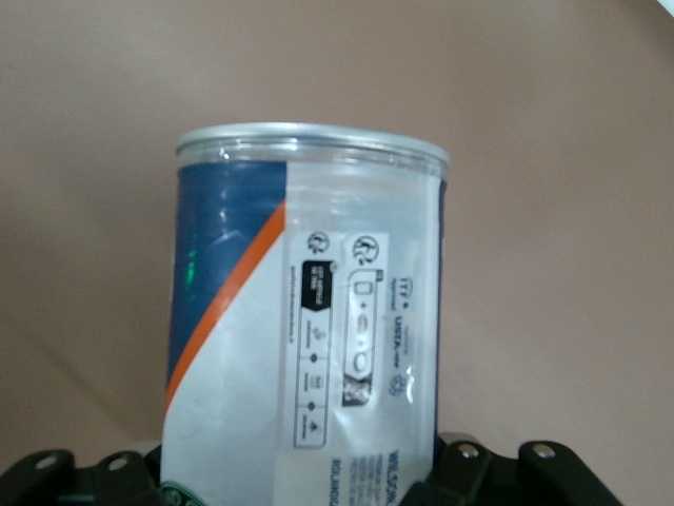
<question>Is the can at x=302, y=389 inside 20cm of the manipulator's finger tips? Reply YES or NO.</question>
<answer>YES</answer>
